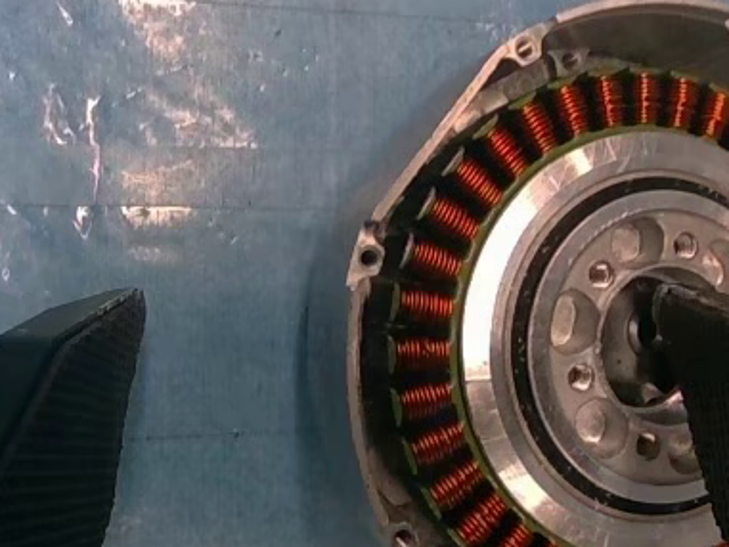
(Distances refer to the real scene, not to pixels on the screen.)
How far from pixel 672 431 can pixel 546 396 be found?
20 mm

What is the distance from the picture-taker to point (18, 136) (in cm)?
11.4

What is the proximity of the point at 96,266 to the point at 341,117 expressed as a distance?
4.8 cm

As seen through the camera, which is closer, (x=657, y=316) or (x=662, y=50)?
(x=657, y=316)

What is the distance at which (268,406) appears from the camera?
127mm

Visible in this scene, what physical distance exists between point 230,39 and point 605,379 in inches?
3.16

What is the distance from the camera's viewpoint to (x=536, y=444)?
0.364 feet

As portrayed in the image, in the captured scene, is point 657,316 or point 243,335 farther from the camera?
point 243,335

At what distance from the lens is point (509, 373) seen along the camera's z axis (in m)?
0.110

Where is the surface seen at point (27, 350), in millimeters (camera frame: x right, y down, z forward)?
(-33, 8, 73)

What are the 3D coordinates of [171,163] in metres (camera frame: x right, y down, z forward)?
(-0.032, -0.018, 0.122)

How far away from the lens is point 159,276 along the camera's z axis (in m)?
0.121

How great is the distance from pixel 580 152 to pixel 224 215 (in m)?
0.057

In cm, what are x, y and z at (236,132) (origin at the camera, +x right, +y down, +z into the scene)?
(-2.2, -2.4, 12.5)

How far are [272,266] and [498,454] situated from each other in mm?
47

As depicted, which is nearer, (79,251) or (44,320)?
(44,320)

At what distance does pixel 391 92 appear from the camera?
13.3cm

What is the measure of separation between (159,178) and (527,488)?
0.073 meters

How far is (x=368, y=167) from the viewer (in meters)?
0.132

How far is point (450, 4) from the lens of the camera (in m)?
0.135

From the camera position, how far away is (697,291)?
100mm
